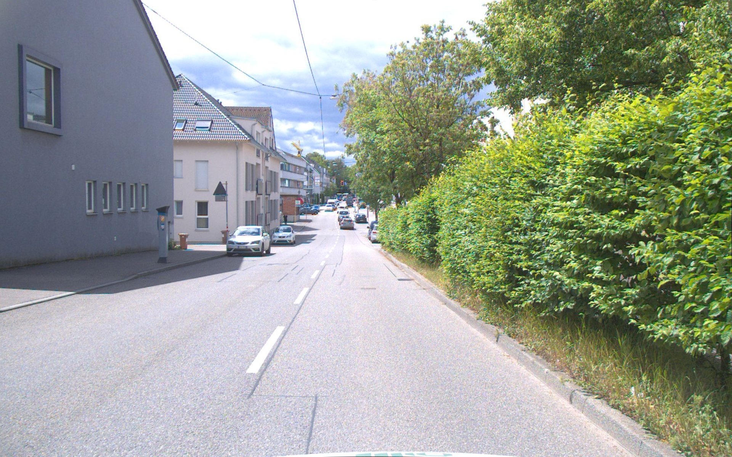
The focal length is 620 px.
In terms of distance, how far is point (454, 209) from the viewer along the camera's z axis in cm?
1199

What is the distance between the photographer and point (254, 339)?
27.5 feet

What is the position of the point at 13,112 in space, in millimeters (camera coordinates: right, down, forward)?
(-10553, -3155, 18106)

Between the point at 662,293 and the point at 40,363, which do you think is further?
the point at 40,363

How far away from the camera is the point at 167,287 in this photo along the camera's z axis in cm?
1536

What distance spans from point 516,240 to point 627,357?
2316 mm

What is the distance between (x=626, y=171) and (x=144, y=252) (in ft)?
92.2

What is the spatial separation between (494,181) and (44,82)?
58.7 feet

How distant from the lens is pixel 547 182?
673 cm

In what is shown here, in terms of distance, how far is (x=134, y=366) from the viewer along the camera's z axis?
262 inches

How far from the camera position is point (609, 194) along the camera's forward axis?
5.29 metres

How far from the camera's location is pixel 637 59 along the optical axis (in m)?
9.13

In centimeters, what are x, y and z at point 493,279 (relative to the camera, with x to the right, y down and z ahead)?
(170, 73, 865)

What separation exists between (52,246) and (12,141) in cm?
389

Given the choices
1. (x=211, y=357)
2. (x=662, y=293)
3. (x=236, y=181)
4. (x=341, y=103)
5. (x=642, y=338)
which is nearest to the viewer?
(x=662, y=293)

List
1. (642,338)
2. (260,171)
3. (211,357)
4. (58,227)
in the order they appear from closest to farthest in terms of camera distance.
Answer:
1. (642,338)
2. (211,357)
3. (58,227)
4. (260,171)

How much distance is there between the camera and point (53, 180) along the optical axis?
20.6 metres

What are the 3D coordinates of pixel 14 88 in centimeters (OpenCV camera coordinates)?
(-1058, -385, 1823)

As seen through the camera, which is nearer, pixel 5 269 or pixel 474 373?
pixel 474 373

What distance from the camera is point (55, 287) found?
14.8m

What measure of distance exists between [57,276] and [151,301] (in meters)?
6.03

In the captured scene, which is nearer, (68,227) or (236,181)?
(68,227)

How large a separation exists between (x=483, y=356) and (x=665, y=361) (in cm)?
263
